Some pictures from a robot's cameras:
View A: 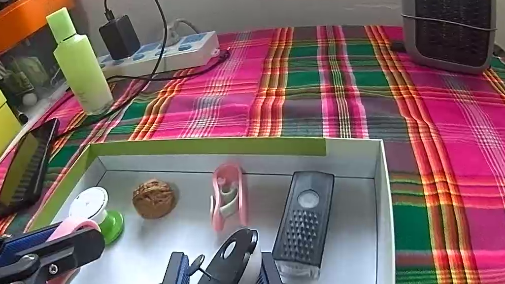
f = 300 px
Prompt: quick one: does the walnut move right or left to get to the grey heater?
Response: right

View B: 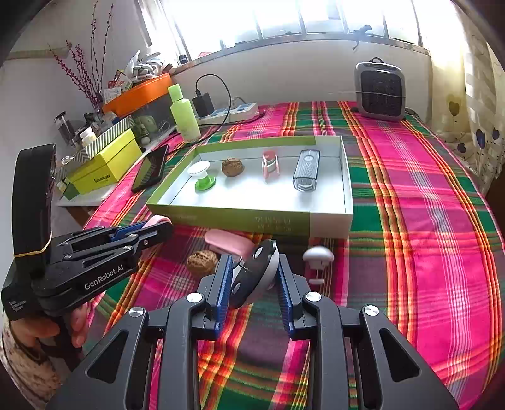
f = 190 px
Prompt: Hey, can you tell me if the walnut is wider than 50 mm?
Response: no

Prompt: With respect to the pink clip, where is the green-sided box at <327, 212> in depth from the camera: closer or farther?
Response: closer

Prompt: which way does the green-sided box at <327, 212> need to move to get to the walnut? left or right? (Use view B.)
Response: left

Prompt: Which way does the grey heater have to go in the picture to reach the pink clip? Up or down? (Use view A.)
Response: down

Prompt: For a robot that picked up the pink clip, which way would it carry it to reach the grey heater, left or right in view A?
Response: right

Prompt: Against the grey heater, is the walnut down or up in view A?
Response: down

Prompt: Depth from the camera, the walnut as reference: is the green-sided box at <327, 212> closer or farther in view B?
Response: closer

